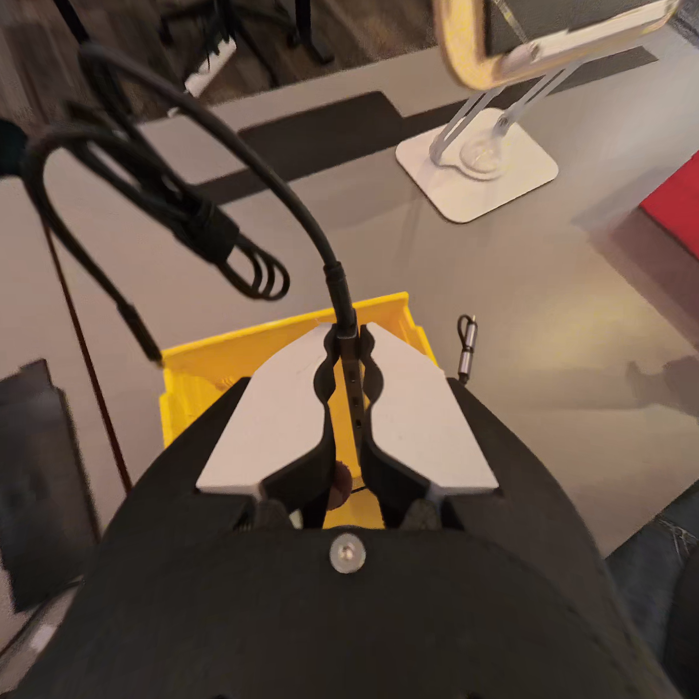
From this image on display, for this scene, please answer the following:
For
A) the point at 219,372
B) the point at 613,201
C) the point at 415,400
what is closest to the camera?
the point at 415,400

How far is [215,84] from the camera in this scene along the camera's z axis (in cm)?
141.7

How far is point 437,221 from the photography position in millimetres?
416

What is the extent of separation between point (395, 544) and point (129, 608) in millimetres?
41

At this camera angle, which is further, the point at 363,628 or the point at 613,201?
the point at 613,201

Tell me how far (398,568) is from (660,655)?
17.73 inches

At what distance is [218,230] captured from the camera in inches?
4.23

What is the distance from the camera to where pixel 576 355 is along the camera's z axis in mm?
367

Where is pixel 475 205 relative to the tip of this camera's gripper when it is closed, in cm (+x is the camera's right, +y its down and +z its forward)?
(18.3, -19.8, 28.4)

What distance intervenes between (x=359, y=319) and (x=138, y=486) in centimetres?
22.2

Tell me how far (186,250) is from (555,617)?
437 millimetres

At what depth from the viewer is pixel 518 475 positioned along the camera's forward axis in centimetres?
6.5

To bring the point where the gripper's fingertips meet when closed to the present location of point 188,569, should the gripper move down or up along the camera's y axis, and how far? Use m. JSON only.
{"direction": "down", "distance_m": 0.046}

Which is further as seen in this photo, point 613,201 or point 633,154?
point 633,154

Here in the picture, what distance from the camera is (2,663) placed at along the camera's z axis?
0.25 metres

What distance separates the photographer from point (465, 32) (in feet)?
0.80

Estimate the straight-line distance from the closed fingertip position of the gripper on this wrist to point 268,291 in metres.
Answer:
0.08

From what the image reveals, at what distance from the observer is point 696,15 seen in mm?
2037

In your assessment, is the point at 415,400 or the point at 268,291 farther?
the point at 268,291

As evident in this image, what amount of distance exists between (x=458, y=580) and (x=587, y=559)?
2.6 centimetres

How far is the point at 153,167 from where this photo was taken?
0.294 feet

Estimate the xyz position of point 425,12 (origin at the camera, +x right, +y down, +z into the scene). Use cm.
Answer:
(46.5, -205.9, 179.0)

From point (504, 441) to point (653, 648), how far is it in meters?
0.42

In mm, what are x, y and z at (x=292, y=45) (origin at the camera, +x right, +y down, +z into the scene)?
(-304, -1629, 1573)

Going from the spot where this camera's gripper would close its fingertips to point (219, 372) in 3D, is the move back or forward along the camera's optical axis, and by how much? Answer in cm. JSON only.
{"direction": "forward", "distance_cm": 13.3}

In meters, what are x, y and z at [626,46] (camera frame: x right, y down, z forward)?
(0.556, -0.609, 0.588)

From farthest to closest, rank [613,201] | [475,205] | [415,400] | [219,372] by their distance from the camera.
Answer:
[613,201]
[475,205]
[219,372]
[415,400]
